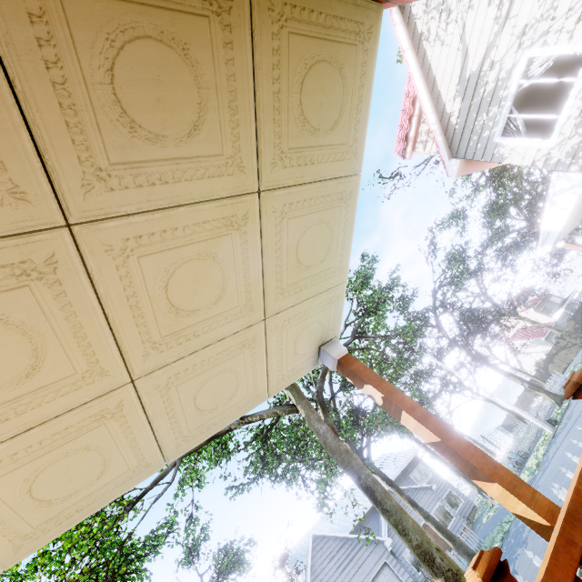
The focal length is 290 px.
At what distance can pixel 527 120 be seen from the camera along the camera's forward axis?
33.0 feet

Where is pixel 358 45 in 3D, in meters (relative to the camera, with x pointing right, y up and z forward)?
(0.43, 1.54, 1.83)

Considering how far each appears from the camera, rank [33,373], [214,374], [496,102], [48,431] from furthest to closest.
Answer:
[496,102] → [214,374] → [48,431] → [33,373]

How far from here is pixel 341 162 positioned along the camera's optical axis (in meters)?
2.16

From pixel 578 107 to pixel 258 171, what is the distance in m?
9.16

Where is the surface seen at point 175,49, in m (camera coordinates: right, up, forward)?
(-0.50, 1.04, 1.25)

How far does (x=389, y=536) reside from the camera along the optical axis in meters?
21.9

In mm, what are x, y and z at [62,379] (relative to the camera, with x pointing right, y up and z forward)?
(-1203, -466, 1530)

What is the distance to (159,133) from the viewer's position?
134cm

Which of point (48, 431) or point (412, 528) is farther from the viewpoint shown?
point (412, 528)

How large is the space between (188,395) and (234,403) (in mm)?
516

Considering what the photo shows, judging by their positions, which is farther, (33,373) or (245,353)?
(245,353)

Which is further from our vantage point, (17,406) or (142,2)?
(17,406)

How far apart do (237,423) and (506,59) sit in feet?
41.3

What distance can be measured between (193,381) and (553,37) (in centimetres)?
1038

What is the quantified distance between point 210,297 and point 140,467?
4.65 ft

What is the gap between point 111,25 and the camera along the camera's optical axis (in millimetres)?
1097

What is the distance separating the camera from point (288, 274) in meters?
2.30

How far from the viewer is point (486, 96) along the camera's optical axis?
7938mm

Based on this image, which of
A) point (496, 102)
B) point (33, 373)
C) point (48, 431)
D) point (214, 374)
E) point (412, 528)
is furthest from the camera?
point (496, 102)

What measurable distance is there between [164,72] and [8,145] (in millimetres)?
666

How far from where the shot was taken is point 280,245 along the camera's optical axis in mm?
2115

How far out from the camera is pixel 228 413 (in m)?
2.56
